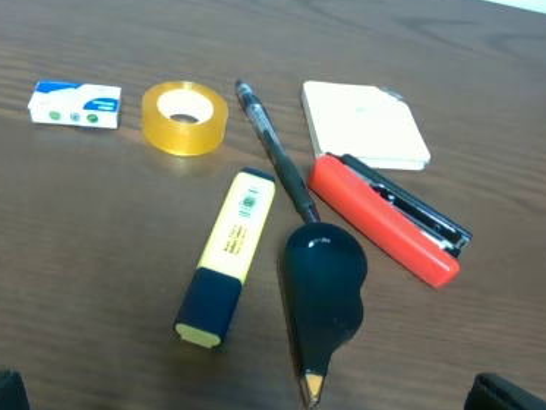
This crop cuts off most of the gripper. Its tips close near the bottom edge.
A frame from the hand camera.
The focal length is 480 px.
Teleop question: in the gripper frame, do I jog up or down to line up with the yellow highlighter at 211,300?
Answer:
Down
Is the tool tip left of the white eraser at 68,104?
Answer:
Nope
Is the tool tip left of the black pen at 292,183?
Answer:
Yep
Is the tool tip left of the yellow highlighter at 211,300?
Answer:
Nope
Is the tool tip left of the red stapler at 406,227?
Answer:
Yep
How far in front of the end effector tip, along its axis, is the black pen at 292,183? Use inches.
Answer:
8.1 in
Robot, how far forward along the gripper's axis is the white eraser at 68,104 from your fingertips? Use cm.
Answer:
22.6 cm
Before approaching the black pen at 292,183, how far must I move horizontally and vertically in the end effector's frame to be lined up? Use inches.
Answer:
1.2 in right, 1.2 in down
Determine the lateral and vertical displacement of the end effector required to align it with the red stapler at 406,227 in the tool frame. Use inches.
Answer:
3.7 in right, 1.8 in down
